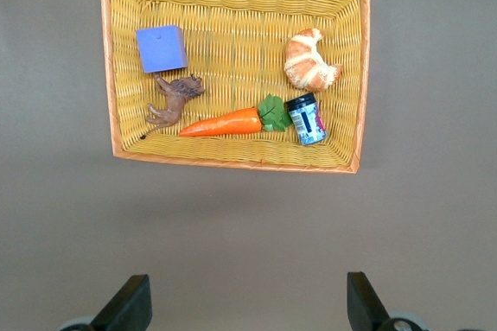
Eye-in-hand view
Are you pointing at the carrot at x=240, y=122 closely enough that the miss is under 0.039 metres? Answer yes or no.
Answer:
no
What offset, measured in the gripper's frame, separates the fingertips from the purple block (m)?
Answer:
0.151 metres to the left, 0.178 metres up, 0.360 metres forward
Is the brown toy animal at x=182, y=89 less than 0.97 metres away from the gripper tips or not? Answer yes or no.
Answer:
yes
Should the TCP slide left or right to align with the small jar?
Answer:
right
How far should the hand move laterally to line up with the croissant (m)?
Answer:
0.070 metres to the right
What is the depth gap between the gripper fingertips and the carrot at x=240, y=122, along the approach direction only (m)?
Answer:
0.397 metres
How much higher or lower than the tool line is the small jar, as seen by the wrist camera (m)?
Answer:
0.084 metres up
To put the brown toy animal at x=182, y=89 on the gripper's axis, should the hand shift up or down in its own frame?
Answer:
up
